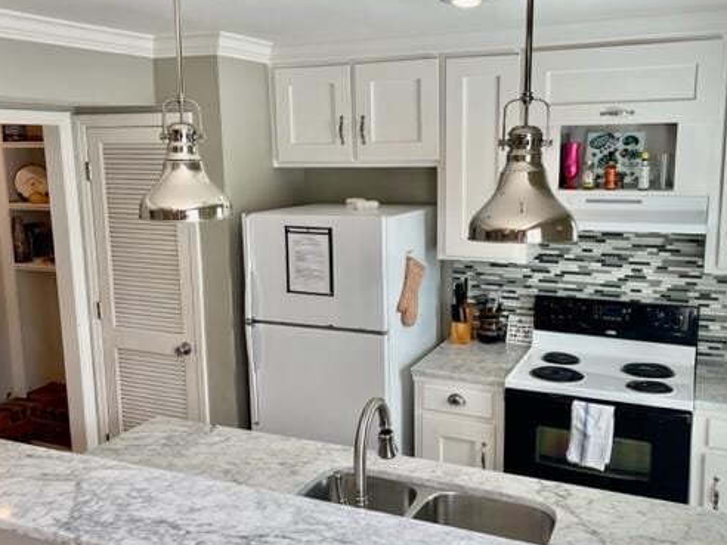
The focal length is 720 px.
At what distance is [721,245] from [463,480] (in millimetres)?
1513

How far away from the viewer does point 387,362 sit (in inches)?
118

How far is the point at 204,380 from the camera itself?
11.3ft

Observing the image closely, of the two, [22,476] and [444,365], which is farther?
[444,365]

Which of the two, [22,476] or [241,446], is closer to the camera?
[22,476]

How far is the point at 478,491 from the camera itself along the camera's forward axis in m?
1.92

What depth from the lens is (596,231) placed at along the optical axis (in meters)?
3.01

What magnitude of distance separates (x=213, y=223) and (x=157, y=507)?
78.4 inches

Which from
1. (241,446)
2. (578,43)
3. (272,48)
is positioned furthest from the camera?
(272,48)

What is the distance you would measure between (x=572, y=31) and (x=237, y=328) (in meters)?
1.93

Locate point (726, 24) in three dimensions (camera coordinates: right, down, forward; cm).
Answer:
(133, -91, 260)

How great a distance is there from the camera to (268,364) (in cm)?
325

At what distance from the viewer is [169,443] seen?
2287 millimetres

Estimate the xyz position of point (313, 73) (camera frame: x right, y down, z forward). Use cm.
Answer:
(-23, -92, 332)

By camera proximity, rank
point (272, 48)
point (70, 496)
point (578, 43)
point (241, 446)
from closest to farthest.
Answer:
1. point (70, 496)
2. point (241, 446)
3. point (578, 43)
4. point (272, 48)

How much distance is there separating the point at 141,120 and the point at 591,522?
8.42 feet

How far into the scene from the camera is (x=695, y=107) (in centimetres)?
268

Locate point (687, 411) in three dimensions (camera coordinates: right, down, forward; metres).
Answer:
(1.18, 0.50, 2.59)

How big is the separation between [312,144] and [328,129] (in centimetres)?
11

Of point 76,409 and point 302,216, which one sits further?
point 76,409

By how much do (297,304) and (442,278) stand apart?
0.81 meters

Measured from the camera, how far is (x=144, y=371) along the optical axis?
11.8 feet

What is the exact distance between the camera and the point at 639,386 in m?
2.77
